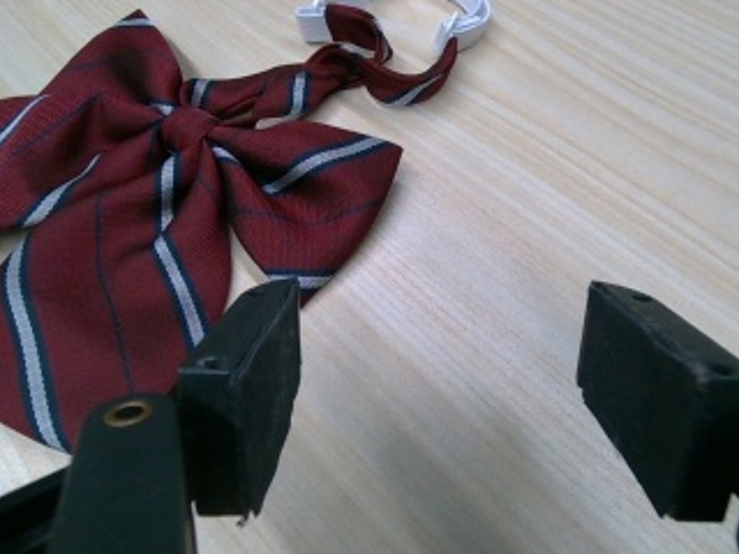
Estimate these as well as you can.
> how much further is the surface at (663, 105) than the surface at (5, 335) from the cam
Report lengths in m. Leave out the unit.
0.045
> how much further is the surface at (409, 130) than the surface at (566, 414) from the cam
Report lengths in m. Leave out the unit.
0.048
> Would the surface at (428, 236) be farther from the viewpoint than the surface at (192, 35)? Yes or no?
No
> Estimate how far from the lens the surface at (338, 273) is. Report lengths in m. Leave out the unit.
0.148
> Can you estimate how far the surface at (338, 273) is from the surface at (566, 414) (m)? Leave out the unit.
0.073
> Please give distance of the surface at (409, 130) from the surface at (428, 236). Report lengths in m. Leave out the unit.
0.044
